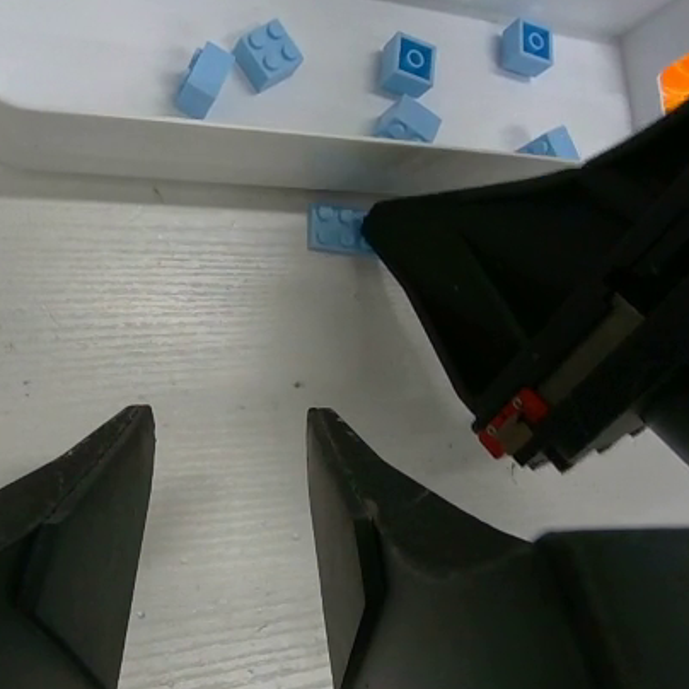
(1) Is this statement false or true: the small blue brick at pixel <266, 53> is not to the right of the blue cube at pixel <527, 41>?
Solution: True
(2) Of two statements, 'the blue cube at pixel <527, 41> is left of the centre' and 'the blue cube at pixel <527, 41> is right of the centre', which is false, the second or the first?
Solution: The first
